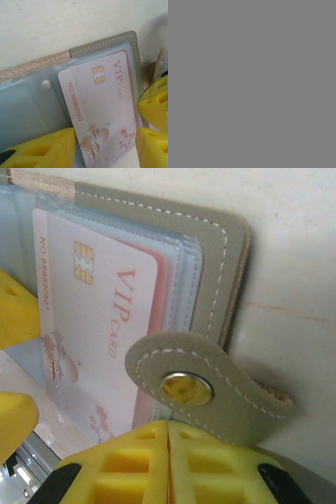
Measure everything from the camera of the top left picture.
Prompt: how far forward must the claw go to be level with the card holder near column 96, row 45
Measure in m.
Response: 0.029m

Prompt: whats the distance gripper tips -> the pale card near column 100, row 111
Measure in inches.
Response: 0.7in

